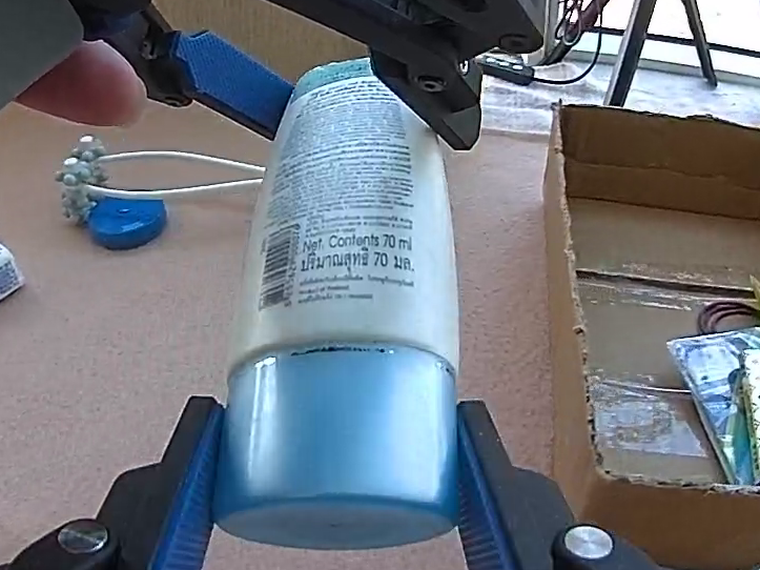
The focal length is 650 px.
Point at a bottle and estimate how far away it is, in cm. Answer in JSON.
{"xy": [339, 447], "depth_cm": 9.8}
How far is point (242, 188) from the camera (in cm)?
42.6
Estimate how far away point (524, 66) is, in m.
0.563
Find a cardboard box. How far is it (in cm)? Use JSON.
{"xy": [665, 215], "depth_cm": 37.0}
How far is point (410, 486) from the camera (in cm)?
9.5
